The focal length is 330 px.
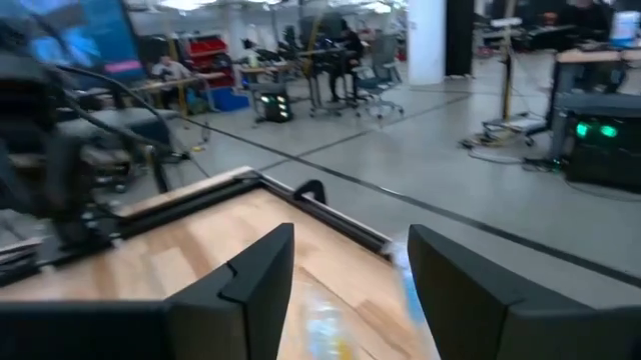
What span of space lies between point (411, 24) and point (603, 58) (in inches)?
161.39

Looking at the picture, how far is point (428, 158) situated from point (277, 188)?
8.651 feet

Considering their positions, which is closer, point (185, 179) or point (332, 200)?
point (332, 200)

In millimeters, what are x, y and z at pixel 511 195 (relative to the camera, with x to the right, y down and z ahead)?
(1351, 101, 2287)

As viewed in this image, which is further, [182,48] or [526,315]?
[182,48]

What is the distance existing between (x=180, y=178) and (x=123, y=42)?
8.616 ft

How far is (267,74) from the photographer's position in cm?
548.9

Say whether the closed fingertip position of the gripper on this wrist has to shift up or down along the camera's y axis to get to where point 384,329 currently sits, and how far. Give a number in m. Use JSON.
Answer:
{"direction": "down", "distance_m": 0.147}

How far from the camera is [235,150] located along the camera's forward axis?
4.03m

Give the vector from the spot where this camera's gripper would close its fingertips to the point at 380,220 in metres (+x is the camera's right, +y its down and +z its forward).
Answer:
(0.396, 0.250, 2.109)

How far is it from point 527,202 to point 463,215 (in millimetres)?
462

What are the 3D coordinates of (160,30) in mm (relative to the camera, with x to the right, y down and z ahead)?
(-2623, -2481, 5305)

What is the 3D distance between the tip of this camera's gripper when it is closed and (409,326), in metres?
0.30

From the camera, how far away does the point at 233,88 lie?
599.5 centimetres

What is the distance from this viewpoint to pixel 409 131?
3.93 meters

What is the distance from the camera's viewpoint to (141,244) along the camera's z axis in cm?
59.8

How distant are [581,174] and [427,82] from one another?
422.9 centimetres

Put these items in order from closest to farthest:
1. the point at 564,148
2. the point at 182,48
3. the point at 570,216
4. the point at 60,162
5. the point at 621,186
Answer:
1. the point at 60,162
2. the point at 570,216
3. the point at 621,186
4. the point at 564,148
5. the point at 182,48

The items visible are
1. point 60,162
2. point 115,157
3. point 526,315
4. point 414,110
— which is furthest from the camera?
point 414,110

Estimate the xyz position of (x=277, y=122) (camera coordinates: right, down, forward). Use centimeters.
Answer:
(-66.7, -92.4, 512.1)

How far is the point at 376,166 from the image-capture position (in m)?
3.07

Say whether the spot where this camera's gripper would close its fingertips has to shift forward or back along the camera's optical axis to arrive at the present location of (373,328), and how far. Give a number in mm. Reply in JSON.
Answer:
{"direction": "forward", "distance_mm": 256}

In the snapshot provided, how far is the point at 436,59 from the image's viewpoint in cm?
591.1

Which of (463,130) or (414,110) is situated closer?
(463,130)

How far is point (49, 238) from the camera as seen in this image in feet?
2.00

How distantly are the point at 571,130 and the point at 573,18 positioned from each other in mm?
973

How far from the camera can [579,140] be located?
7.443 ft
